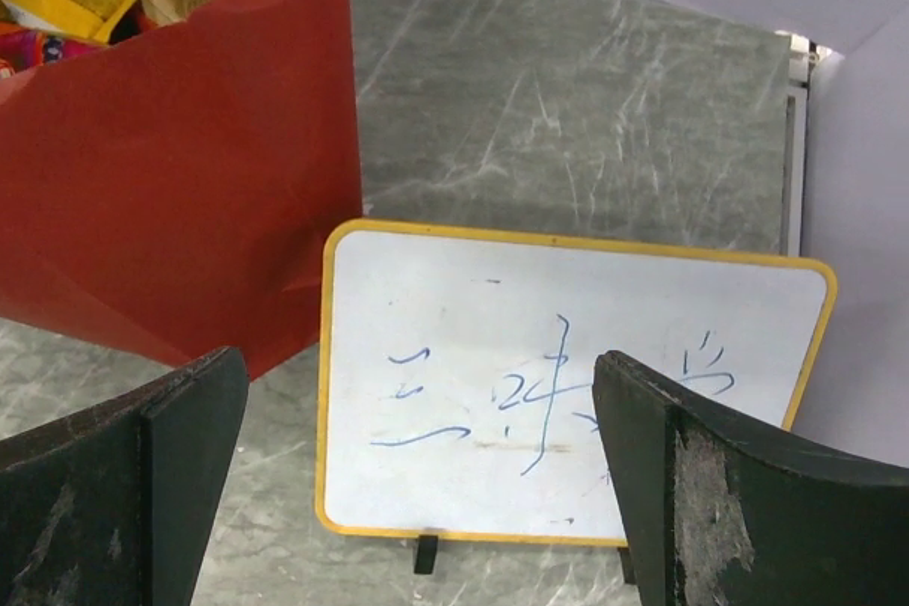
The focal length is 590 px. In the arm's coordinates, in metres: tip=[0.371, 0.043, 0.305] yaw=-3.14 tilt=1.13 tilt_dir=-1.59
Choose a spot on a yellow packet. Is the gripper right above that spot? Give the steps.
Yellow packet: pixel (69, 9)
Where the gripper would land: (416, 403)
Error right in the image ~ -0.213 m
Error up in the image ~ 0.225 m
Image right, in the arm's axes = (cos(yaw), sin(yaw)) = (cos(-3.14), sin(-3.14)) = (-1.000, -0.002)
Image up, in the arm's axes = (-sin(yaw), cos(yaw)) = (0.002, -1.000)
Move = error right * image right + error up * image up = -0.213 * (-1.000, -0.002) + 0.225 * (0.002, -1.000) = (0.213, -0.225) m
Goal = tip + move = (0.371, 0.043) + (0.213, -0.225) = (0.584, -0.182) m
Distance to move = sqrt(0.213**2 + (-0.225)**2) = 0.310 m
Lined up (within 0.02 m)? 0.310 >= 0.02, so no
